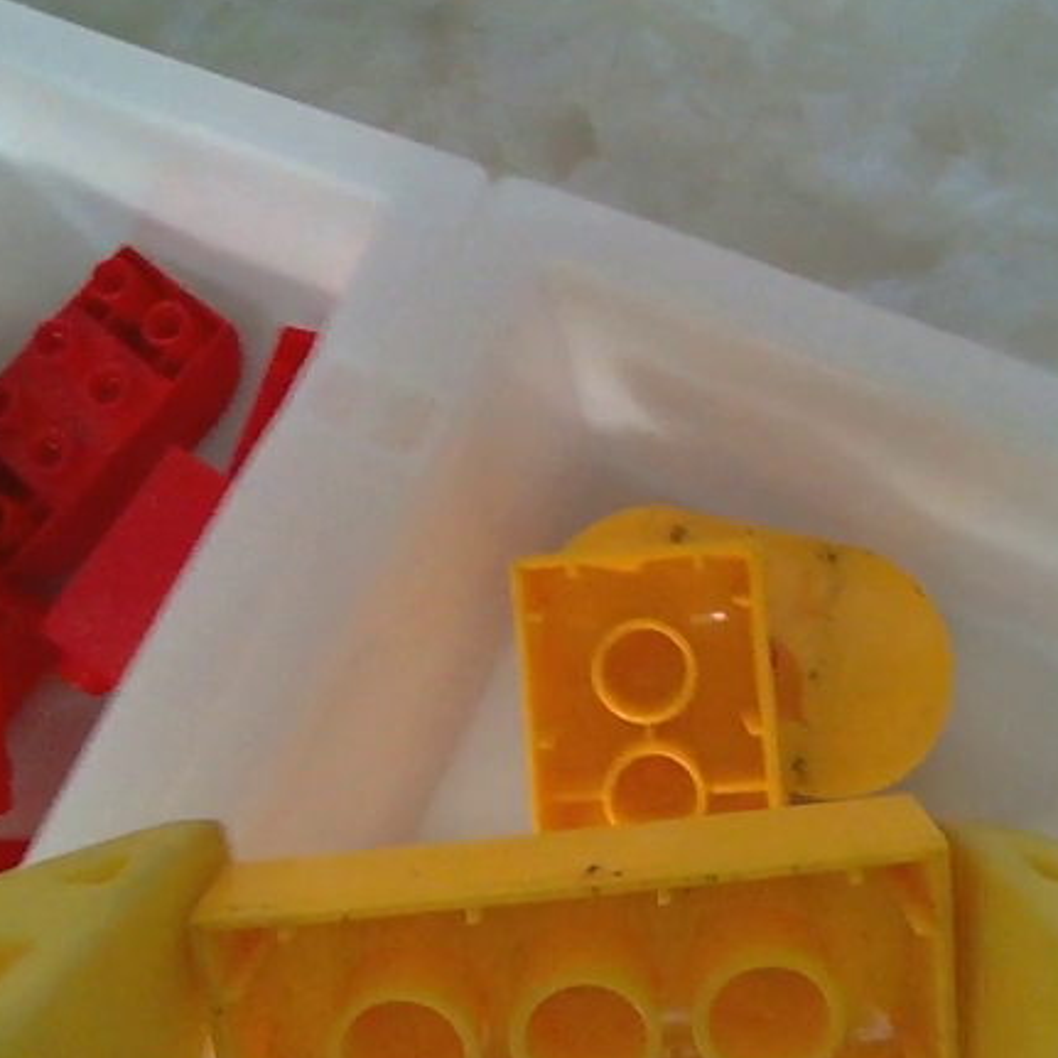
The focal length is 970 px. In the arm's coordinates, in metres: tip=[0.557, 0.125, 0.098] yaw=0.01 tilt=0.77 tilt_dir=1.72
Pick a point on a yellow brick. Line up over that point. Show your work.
Yellow brick: at (573, 963)
Going straight down, the gripper lands at: (579, 870)
Gap right in the picture ≈ 0.001 m
Gap up in the picture ≈ -0.007 m
Picture right, in the arm's axes = (cos(yaw), sin(yaw)) = (cos(0.01), sin(0.01)) = (1.000, 0.010)
Picture up, in the arm's axes = (-sin(yaw), cos(yaw)) = (-0.010, 1.000)
Move = gap right * picture right + gap up * picture up = 0.001 * (1.000, 0.010) + (-0.007) * (-0.010, 1.000) = (0.001, -0.007) m
New position = tip + move = (0.557, 0.125) + (0.001, -0.007) = (0.558, 0.118) m
Length of the move = sqrt(0.001^2 + (-0.007)^2) = 0.007 m
Lined up to begin with (within 0.02 m)? 0.007 < 0.02, so yes
